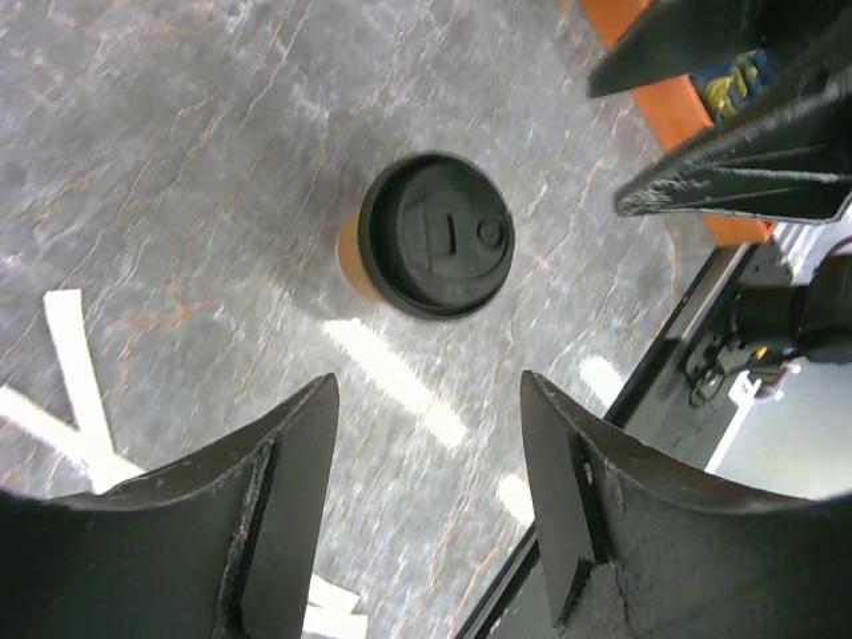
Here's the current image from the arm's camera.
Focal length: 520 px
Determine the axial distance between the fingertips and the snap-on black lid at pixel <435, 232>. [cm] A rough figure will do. 12
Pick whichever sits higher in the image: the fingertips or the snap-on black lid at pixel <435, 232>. The snap-on black lid at pixel <435, 232>.
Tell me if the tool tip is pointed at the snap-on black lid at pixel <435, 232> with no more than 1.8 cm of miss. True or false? False.
